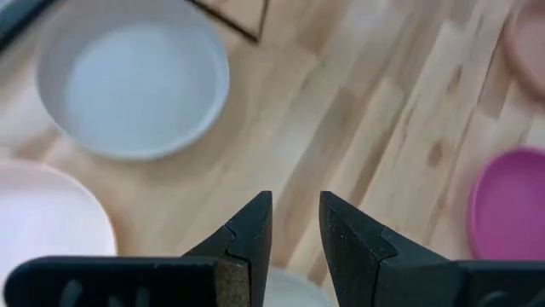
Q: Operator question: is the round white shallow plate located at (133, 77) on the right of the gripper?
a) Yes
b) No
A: b)
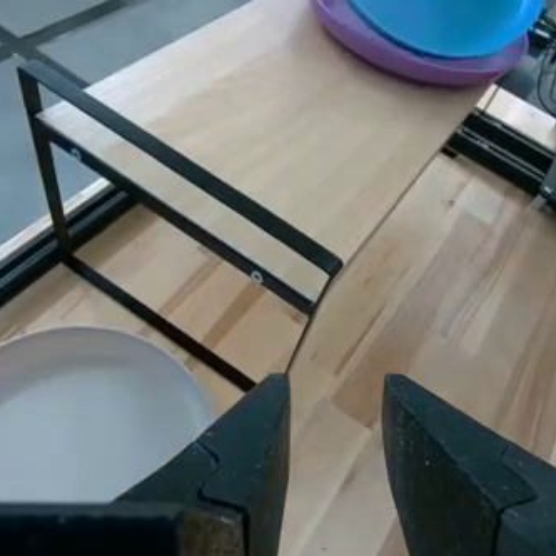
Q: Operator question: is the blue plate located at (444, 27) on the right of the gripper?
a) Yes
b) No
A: a)
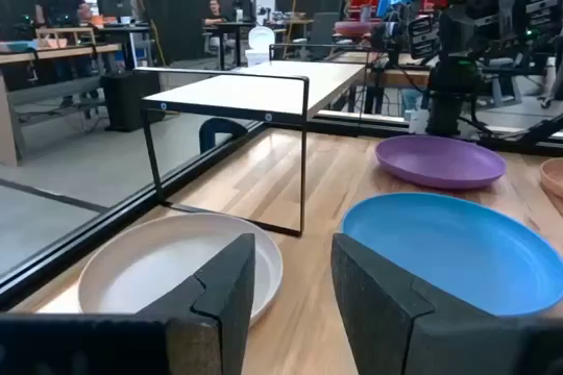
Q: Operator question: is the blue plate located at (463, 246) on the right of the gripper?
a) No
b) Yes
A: b)
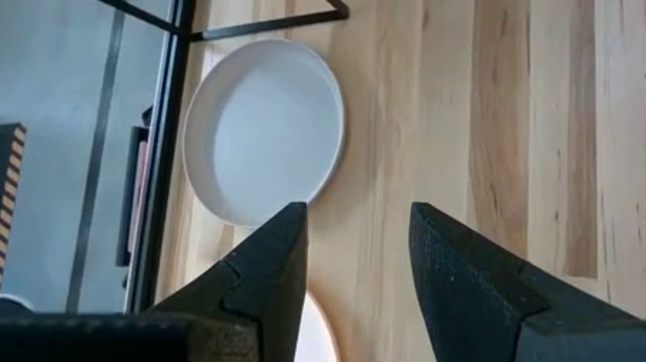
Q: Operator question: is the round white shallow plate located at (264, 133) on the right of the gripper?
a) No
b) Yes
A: a)
